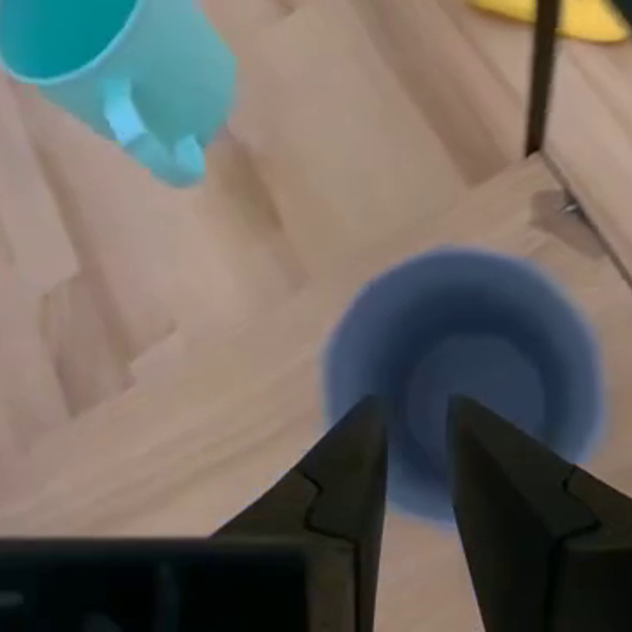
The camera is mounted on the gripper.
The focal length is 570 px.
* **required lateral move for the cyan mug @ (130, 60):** left
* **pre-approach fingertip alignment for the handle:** left: 108 mm and up: 30 mm
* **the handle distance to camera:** 279 mm
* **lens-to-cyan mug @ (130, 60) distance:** 245 mm
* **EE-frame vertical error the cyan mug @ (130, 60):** up: 75 mm
